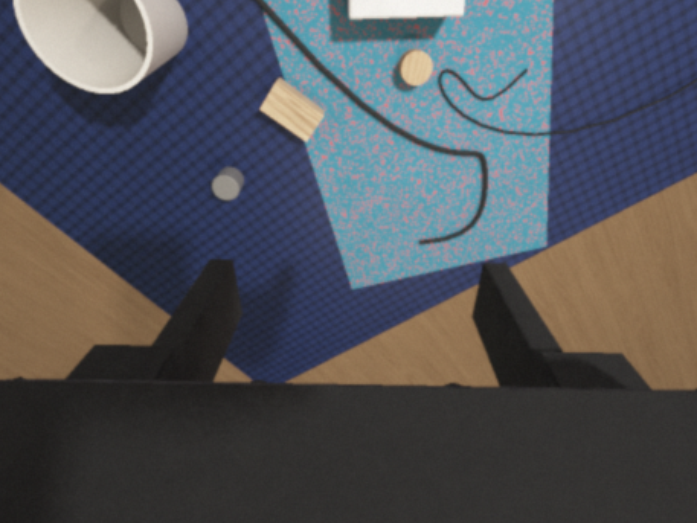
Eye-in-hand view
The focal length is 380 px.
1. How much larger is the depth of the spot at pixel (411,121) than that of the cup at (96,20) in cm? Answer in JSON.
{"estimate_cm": 8.1}
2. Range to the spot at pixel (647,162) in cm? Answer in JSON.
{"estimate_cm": 40.4}
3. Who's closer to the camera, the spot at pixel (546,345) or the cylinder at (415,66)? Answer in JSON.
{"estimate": "spot at pixel (546,345)"}
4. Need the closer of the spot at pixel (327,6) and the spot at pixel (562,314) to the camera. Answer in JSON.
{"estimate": "spot at pixel (327,6)"}
